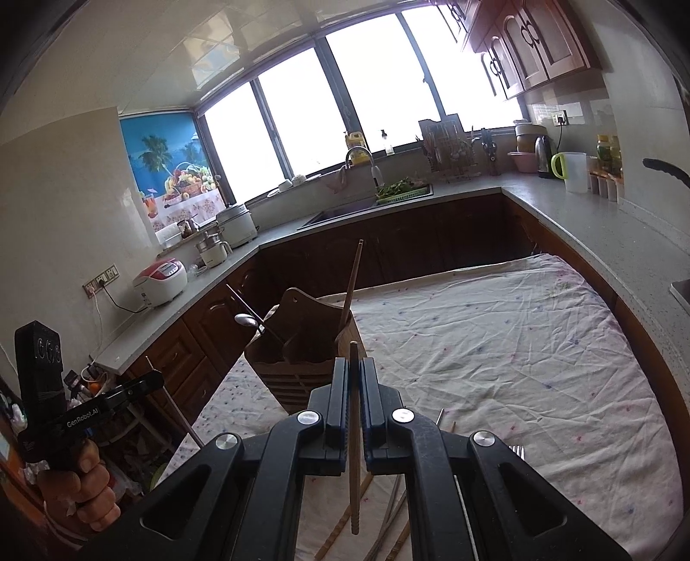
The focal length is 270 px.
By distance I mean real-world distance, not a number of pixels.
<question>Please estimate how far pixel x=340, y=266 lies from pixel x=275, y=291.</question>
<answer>~0.49 m</answer>
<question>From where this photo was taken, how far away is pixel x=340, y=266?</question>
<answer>~1.50 m</answer>
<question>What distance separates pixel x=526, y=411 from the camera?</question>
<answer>~0.26 m</answer>
